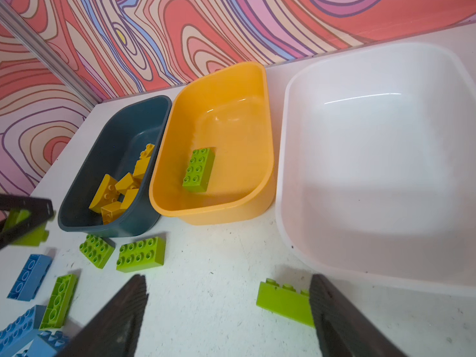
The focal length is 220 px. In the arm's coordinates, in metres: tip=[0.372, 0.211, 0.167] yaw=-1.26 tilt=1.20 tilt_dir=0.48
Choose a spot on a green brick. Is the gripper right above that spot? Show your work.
Green brick: pixel (283, 302)
Going straight down, the gripper lands at: (287, 324)
Gap right in the image ≈ 0.005 m
Gap up in the image ≈ 0.012 m
Image right, in the arm's axes = (cos(yaw), sin(yaw)) = (cos(-1.26), sin(-1.26)) = (0.306, -0.952)
Image up, in the arm's axes = (-sin(yaw), cos(yaw)) = (0.952, 0.306)
Move = gap right * image right + gap up * image up = 0.005 * (0.306, -0.952) + 0.012 * (0.952, 0.306) = (0.013, -0.001) m
New position = tip + move = (0.372, 0.211) + (0.013, -0.001) = (0.385, 0.210) m
Distance to move = sqrt(0.013^2 + (-0.001)^2) = 0.013 m
Lined up (within 0.02 m)? 0.013 < 0.02, so yes
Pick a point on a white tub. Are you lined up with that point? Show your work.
White tub: pixel (380, 188)
Going straight down, the gripper lands at: (287, 324)
Gap right in the image ≈ 0.121 m
Gap up in the image ≈ 0.106 m
Image right, in the arm's axes = (cos(yaw), sin(yaw)) = (cos(-1.26), sin(-1.26)) = (0.306, -0.952)
Image up, in the arm's axes = (-sin(yaw), cos(yaw)) = (0.952, 0.306)
Move = gap right * image right + gap up * image up = 0.121 * (0.306, -0.952) + 0.106 * (0.952, 0.306) = (0.138, -0.083) m
New position = tip + move = (0.372, 0.211) + (0.138, -0.083) = (0.510, 0.128) m
Distance to move = sqrt(0.138^2 + (-0.083)^2) = 0.161 m
Lined up (within 0.02 m)? 0.161 >= 0.02, so no
